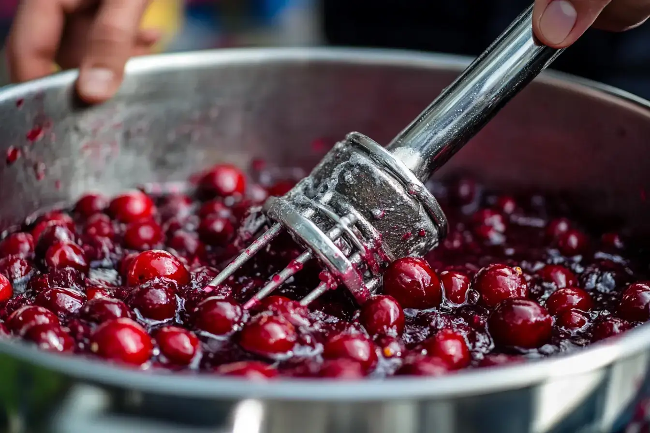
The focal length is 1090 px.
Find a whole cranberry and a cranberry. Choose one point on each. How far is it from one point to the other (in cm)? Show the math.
Whole cranberry: at (520, 324), depth ≈ 30.2 cm
Cranberry: at (122, 342), depth ≈ 27.8 cm
Difference in the image plane ≈ 10.6 cm
Depth difference = 30.2 - 27.8 = 2.4 cm
Straight-line distance = √(difference in the image plane² + depth difference²) = √(10.6² + 2.4²) = 10.9 cm
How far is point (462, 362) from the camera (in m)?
0.289
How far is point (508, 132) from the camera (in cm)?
42.7
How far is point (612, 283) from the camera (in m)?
0.354
